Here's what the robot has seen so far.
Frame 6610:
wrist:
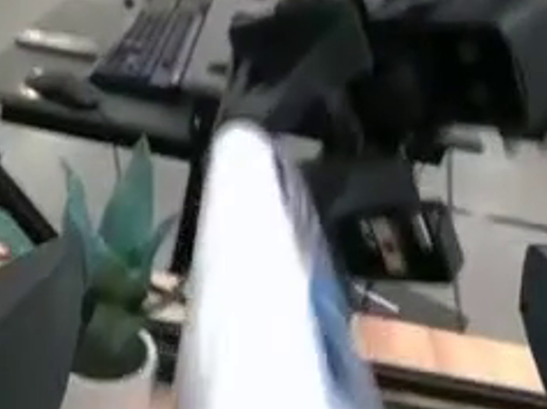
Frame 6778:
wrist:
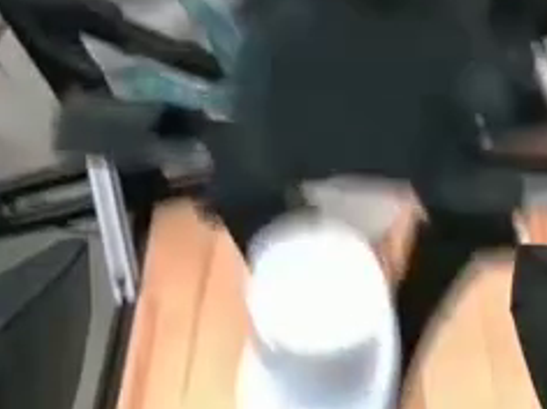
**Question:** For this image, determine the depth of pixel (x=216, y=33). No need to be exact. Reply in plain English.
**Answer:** Pixel (x=216, y=33) sits about 53 centimetres away.

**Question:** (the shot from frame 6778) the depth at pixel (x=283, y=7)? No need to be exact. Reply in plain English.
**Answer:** Looks like 15 centimetres.

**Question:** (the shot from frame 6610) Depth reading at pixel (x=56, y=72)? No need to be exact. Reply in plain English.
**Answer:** Estimated at 116 centimetres.

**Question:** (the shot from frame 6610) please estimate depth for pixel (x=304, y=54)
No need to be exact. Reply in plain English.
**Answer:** The camera is 28 centimetres from pixel (x=304, y=54).

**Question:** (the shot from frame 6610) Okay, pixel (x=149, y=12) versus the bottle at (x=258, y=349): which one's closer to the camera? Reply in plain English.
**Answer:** The bottle at (x=258, y=349), it seems.

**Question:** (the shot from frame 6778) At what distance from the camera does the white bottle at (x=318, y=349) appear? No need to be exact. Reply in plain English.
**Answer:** The camera is 15 centimetres from the white bottle at (x=318, y=349).

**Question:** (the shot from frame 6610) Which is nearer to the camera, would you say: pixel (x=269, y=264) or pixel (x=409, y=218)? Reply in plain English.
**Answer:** I'd say pixel (x=269, y=264).

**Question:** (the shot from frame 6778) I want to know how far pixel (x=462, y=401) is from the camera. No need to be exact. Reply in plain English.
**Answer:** Close to 50 centimetres.

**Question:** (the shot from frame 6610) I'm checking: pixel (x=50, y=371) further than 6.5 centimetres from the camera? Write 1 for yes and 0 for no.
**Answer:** 1

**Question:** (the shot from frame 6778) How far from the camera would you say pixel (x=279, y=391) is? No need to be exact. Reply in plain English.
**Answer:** Close to 16 centimetres.

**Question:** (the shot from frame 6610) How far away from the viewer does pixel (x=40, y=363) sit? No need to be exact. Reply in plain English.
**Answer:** 9 centimetres, roughly.

